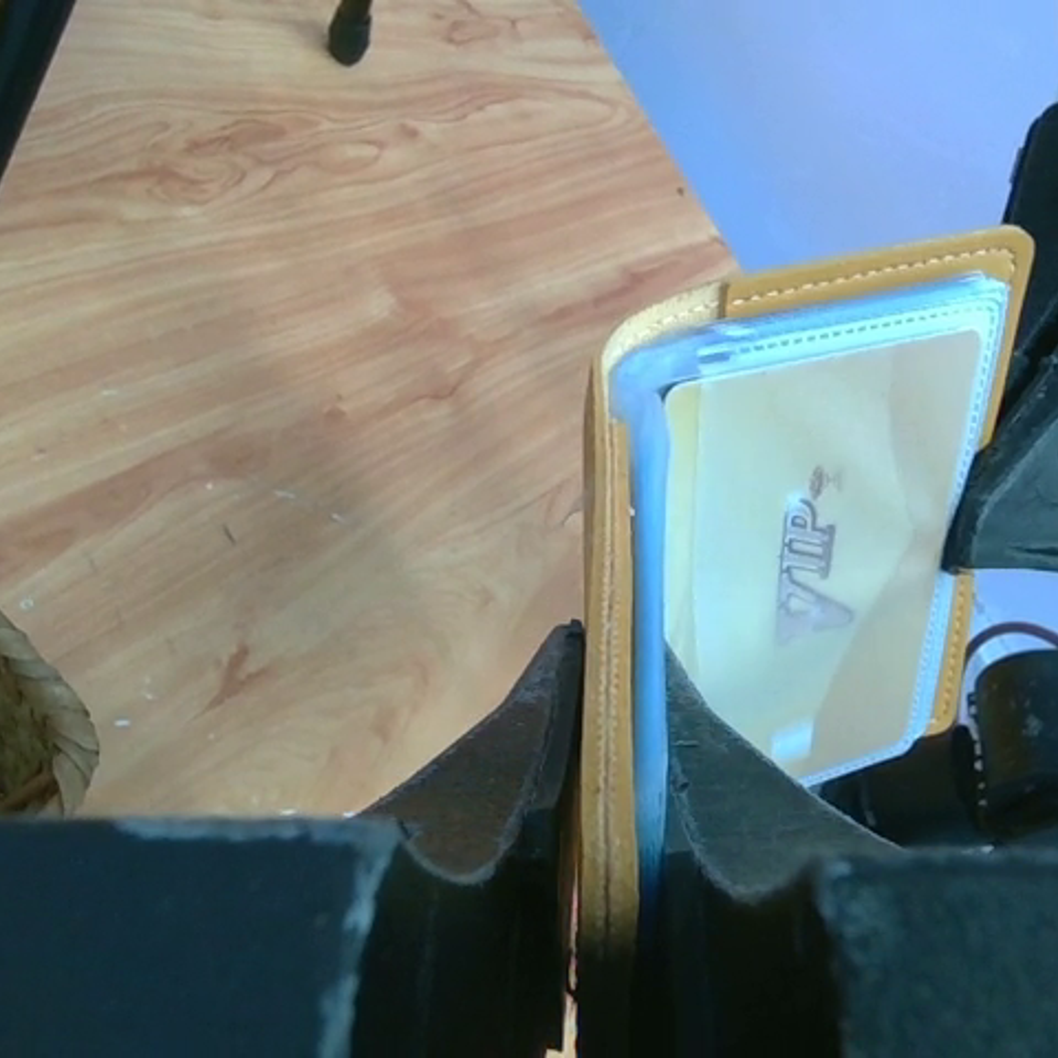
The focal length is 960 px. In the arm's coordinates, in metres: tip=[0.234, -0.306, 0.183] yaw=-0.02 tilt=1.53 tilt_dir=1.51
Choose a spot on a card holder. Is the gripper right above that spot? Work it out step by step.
Card holder: pixel (796, 386)
Where the gripper would land: (608, 649)
Error right in the image ≈ -0.004 m
Error up in the image ≈ 0.024 m
Image right, in the arm's axes = (cos(yaw), sin(yaw)) = (cos(-0.02), sin(-0.02)) = (1.000, -0.020)
Image up, in the arm's axes = (-sin(yaw), cos(yaw)) = (0.020, 1.000)
Move = error right * image right + error up * image up = -0.004 * (1.000, -0.020) + 0.024 * (0.020, 1.000) = (-0.004, 0.024) m
Target = tip + move = (0.234, -0.306) + (-0.004, 0.024) = (0.230, -0.282) m
Distance to move = sqrt((-0.004)^2 + 0.024^2) = 0.024 m
Lined up (within 0.02 m)? 0.024 >= 0.02, so no
